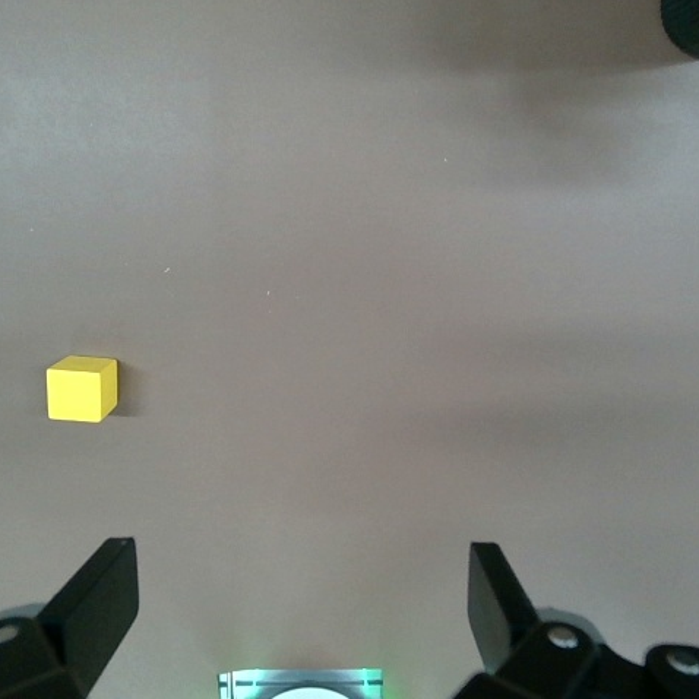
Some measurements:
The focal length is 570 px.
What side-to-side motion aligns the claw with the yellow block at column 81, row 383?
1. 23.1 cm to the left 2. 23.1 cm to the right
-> 1
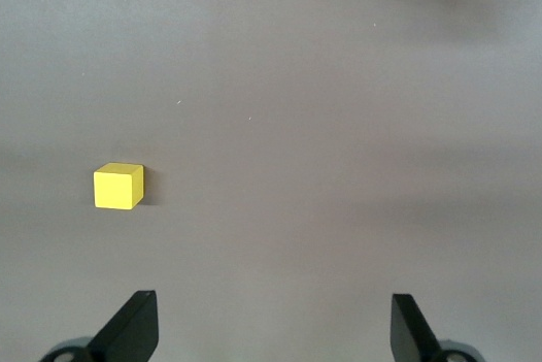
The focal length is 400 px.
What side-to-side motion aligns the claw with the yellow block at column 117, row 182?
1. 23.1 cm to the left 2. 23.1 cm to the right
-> 1
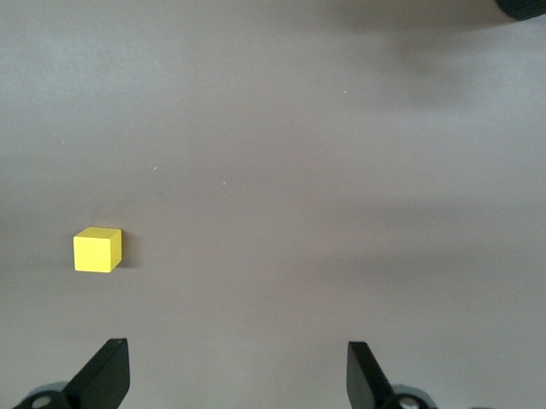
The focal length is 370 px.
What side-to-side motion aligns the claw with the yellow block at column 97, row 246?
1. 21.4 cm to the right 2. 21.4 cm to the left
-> 2
